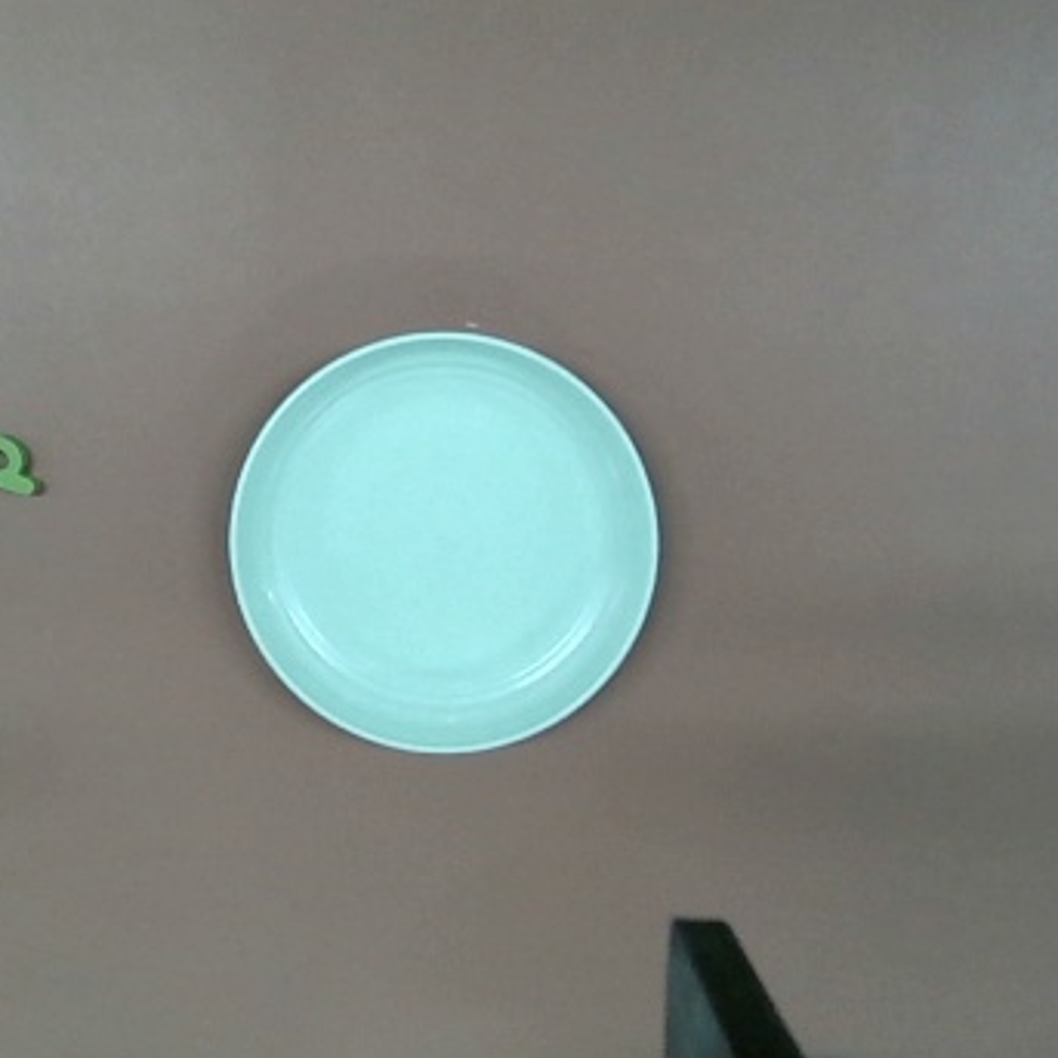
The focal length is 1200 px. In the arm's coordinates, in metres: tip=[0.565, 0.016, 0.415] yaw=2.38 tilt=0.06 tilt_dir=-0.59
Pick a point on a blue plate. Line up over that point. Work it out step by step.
Blue plate: at (442, 544)
Where the gripper would land: (424, 526)
Offset right in the image: about 0.008 m
Offset up in the image: about -0.009 m
Image right, in the arm's axes = (cos(yaw), sin(yaw)) = (cos(2.38), sin(2.38)) = (-0.724, 0.690)
Image up, in the arm's axes = (-sin(yaw), cos(yaw)) = (-0.690, -0.724)
Move = offset right * image right + offset up * image up = 0.008 * (-0.724, 0.690) + (-0.009) * (-0.690, -0.724) = (0.000, 0.012) m
New position = tip + move = (0.565, 0.016) + (0.000, 0.012) = (0.565, 0.028) m
Distance to move = sqrt(0.000^2 + 0.012^2) = 0.012 m
Lined up before the move (within 0.02 m)? 0.012 < 0.02, so yes
